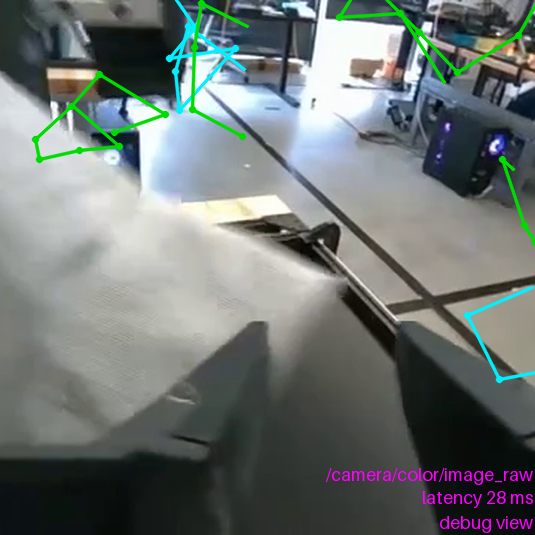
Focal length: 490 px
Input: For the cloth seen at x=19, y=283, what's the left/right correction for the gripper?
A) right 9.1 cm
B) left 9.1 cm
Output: B) left 9.1 cm
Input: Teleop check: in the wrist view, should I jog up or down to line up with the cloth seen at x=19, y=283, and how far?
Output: Up 0.1 cm
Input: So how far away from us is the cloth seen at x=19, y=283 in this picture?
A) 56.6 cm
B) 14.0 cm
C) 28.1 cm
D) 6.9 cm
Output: B) 14.0 cm
